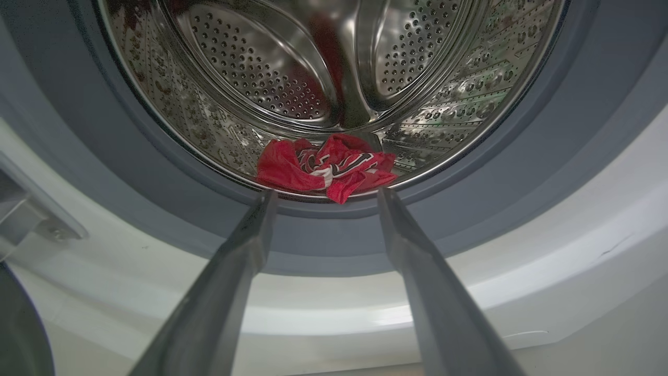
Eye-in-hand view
Q1. From the spot at pixel 326,361, how far is the drum near 250,68?
A1. 49.8 cm

Q2. how far is the spot at pixel 61,281 from the grey door seal near 574,156 in real life
A2. 36.5 cm

Q3. Camera-wise, the grey door seal near 574,156 or the drum near 250,68, which is closer?
A3. the grey door seal

Q4. Is it more than 60 cm from the camera to the spot at pixel 326,361?
A4. no

Q5. Let me know whether the spot at pixel 61,281 is farther from the camera than 36 cm.
A5. no

Q6. which is deeper the spot at pixel 265,303 or the spot at pixel 449,66
A6. the spot at pixel 449,66

Q7. Check if the spot at pixel 477,45 is closer to camera than the spot at pixel 269,71.
A7. yes

Q8. What's the depth to the spot at pixel 120,65?
A8. 17.2 cm

